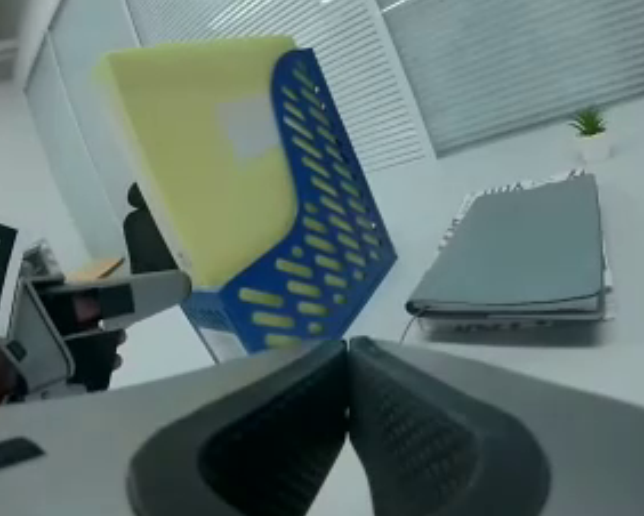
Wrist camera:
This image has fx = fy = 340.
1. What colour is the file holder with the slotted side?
The file holder is blue.
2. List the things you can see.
File holder, yellow folder, grey folder on papers, potted plant, window blinds, table, gripper fingers, another gripper.
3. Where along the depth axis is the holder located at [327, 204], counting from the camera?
~37.0 centimetres
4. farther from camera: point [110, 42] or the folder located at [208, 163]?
Point [110, 42]
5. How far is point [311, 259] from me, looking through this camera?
~34.4 centimetres
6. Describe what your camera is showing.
My gripper's closed dark fingers are in front of a white table, with a tilted file holder containing a yellow folder, a grey folder lying on some papers, a small potted plant, and another gripper at the left.
